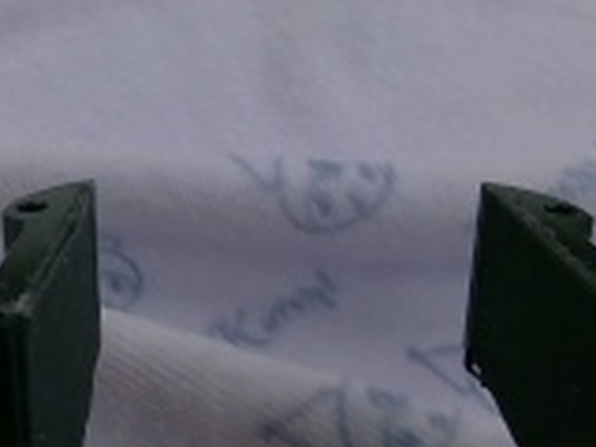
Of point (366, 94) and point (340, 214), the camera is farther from point (366, 94).
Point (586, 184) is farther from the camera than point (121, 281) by 0.050 m.
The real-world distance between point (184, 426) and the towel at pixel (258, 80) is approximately 0.098 m.
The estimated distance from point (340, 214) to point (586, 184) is 0.065 m.
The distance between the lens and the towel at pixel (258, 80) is 0.186 m.
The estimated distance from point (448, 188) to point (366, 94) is 0.038 m.
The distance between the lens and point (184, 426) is 0.109 m.
